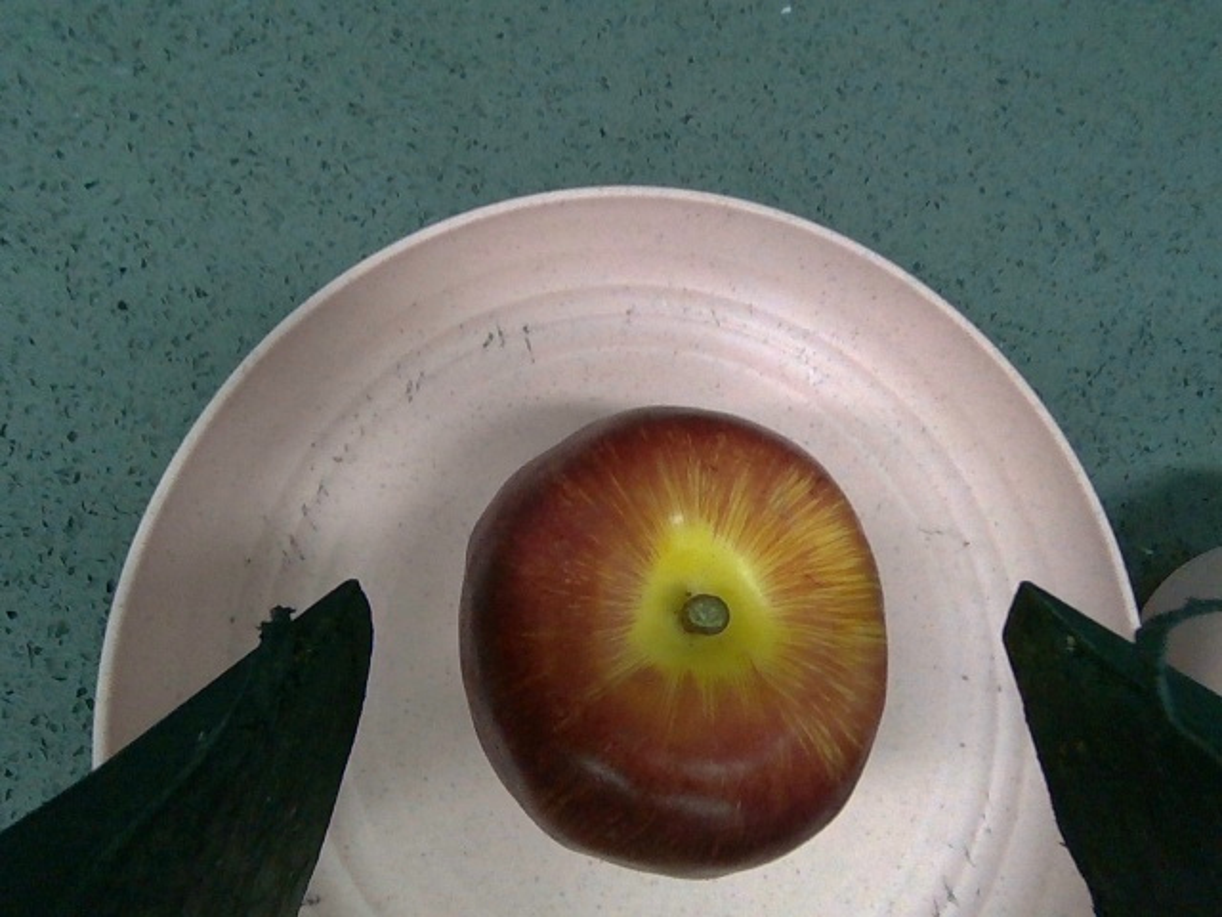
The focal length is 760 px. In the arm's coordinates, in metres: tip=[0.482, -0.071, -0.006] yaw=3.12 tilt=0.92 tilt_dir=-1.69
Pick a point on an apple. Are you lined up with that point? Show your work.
Apple: pixel (673, 635)
Going straight down, the gripper lands at: (666, 625)
Offset right in the image ≈ 0.001 m
Offset up in the image ≈ -0.001 m
Image right, in the arm's axes = (cos(yaw), sin(yaw)) = (cos(3.12), sin(3.12)) = (-1.000, 0.022)
Image up, in the arm's axes = (-sin(yaw), cos(yaw)) = (-0.022, -1.000)
Move = offset right × image right + offset up × image up = 0.001 × (-1.000, 0.022) + (-0.001) × (-0.022, -1.000) = (-0.001, 0.001) m
New position = tip + move = (0.482, -0.071) + (-0.001, 0.001) = (0.481, -0.070) m
Distance to move = √((-0.001)² + 0.001²) = 0.001 m
Lined up (within 0.02 m)? 0.001 < 0.02, so yes
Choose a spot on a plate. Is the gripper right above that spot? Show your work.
Plate: pixel (358, 440)
Going straight down, the gripper lands at: (666, 625)
Offset right in the image ≈ -0.059 m
Offset up in the image ≈ 0.051 m
Image right, in the arm's axes = (cos(yaw), sin(yaw)) = (cos(3.12), sin(3.12)) = (-1.000, 0.022)
Image up, in the arm's axes = (-sin(yaw), cos(yaw)) = (-0.022, -1.000)
Move = offset right × image right + offset up × image up = -0.059 × (-1.000, 0.022) + 0.051 × (-0.022, -1.000) = (0.058, -0.052) m
New position = tip + move = (0.482, -0.071) + (0.058, -0.052) = (0.540, -0.123) m
Distance to move = √(0.058² + (-0.052)²) = 0.078 m
Lined up (within 0.02 m)? 0.078 ≥ 0.02, so no
